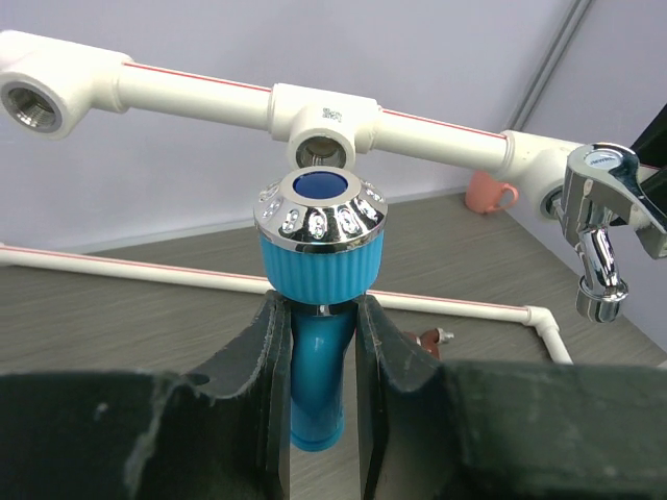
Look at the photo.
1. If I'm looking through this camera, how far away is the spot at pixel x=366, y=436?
9.9 centimetres
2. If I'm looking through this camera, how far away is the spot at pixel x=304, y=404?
13.3 centimetres
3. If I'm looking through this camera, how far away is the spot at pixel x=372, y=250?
11.4 centimetres
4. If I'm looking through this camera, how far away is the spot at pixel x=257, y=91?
23.9 centimetres
